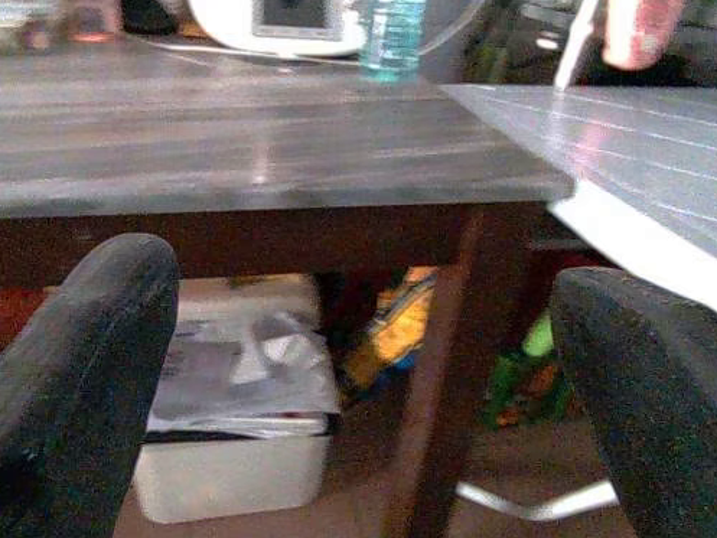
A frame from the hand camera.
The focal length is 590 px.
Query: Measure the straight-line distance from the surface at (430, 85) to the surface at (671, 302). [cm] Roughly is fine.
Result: Somewhere around 68 cm.
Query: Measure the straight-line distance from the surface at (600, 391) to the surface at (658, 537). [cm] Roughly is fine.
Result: Somewhere around 2 cm.
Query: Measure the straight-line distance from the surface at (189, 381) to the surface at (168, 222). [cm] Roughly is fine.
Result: Somewhere around 51 cm.
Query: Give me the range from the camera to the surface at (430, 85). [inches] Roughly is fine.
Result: The depth is 29 in.
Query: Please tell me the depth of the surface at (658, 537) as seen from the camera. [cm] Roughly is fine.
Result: Maybe 8 cm.
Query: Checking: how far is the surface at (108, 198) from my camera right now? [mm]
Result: About 386 mm.
